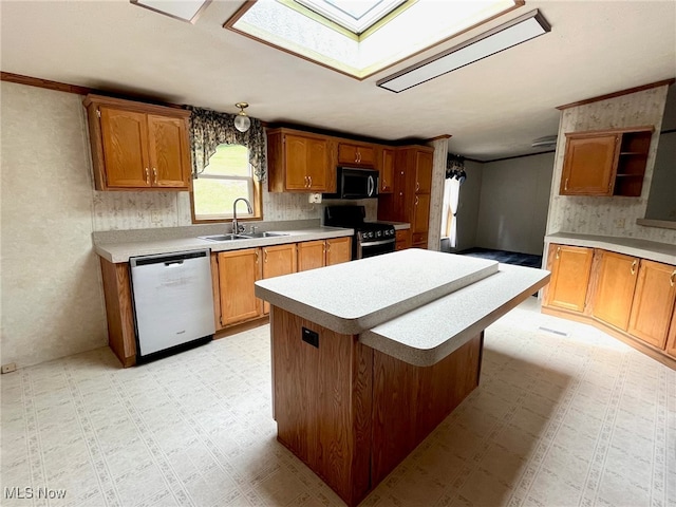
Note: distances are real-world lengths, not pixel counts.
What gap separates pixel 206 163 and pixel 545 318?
410cm

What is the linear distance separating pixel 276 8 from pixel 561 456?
298 cm

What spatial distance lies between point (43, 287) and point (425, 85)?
358 centimetres

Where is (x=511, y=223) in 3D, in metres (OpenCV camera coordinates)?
(4.12, -0.71, 7.41)

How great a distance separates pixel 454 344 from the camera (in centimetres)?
115

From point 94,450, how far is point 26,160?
2188mm

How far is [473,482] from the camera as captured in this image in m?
1.53

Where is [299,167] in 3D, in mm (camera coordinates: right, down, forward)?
(-463, -1034, 3754)

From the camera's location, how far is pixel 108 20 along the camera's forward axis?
1601 millimetres

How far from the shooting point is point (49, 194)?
8.22 feet

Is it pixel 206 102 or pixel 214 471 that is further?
pixel 206 102

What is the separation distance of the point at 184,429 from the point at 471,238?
7.65 m

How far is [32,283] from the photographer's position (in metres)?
2.51

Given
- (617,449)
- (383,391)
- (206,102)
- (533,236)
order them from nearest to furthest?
1. (383,391)
2. (617,449)
3. (206,102)
4. (533,236)

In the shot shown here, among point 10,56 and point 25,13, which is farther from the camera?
point 10,56

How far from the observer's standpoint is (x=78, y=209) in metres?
2.64

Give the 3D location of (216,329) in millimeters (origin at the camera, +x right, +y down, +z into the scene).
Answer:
(-1166, 722, 2988)

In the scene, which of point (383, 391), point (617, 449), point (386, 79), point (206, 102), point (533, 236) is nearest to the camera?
point (383, 391)

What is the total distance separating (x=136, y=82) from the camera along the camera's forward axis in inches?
94.7

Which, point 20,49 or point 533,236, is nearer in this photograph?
point 20,49

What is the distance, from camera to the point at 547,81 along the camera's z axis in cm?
265

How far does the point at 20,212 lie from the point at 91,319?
1017 millimetres

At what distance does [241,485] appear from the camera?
151cm
